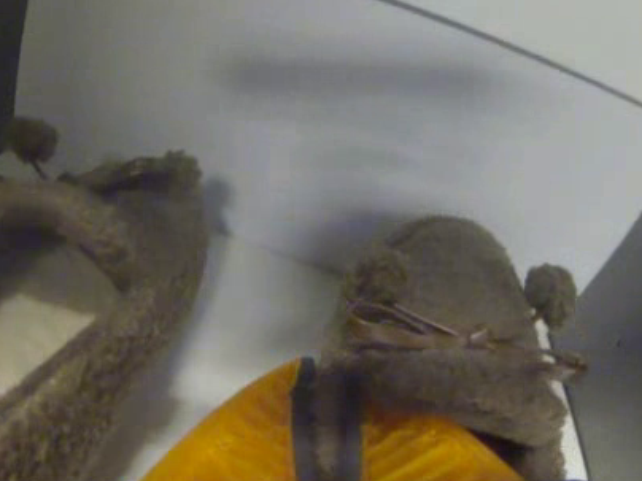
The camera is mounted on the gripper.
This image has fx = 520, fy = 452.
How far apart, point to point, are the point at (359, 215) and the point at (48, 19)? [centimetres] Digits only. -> 19.2
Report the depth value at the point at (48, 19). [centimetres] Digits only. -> 21.0
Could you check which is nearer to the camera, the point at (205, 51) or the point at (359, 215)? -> point at (205, 51)
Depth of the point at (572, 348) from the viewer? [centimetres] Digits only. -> 24.7
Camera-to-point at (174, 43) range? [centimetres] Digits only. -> 21.0
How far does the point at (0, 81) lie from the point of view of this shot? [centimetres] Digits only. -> 22.2
